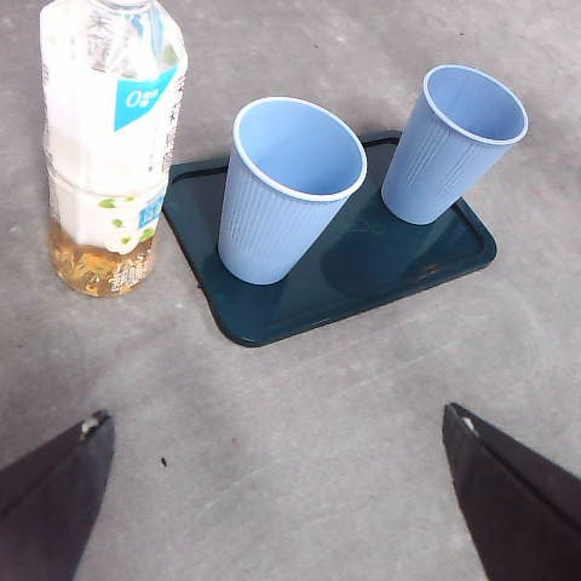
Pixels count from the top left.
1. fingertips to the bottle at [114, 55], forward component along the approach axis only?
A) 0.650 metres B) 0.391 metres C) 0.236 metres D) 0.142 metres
D
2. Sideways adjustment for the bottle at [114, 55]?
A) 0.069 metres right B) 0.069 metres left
B
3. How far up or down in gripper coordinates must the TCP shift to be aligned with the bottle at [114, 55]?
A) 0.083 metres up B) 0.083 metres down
A
